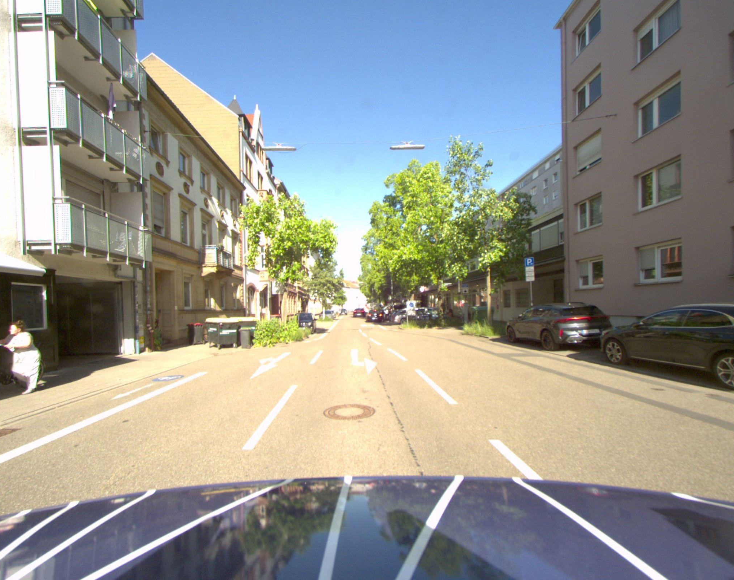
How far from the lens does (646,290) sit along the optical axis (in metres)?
12.8

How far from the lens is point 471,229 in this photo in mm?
18356

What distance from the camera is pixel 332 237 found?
16134 mm

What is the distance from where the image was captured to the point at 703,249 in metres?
10.9

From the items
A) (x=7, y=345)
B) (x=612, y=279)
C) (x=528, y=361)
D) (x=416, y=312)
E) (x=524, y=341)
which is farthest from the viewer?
(x=416, y=312)

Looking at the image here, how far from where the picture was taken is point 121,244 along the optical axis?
32.1 feet

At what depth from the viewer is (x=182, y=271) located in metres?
15.5

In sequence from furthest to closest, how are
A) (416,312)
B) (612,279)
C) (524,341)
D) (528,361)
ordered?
(416,312) > (612,279) > (524,341) > (528,361)

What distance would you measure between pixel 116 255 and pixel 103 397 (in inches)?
179

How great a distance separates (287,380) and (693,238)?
13347 mm

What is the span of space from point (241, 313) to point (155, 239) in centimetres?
1080

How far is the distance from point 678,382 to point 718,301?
540cm

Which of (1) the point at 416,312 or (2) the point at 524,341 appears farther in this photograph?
(1) the point at 416,312

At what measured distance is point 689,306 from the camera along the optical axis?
11.3 metres

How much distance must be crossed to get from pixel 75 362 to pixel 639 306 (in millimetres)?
20696

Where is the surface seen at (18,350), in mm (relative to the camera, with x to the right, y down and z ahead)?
(-7101, 1236, 6188)

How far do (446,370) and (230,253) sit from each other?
18.1 metres

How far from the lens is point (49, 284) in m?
8.34

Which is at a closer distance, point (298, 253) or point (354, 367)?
point (354, 367)

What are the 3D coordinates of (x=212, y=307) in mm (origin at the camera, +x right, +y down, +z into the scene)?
(-9246, 1050, 18874)

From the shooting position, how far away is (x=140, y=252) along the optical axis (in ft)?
34.4

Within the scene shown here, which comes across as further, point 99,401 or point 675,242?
point 675,242

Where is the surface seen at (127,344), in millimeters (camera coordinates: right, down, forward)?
(-9003, 2033, 11611)
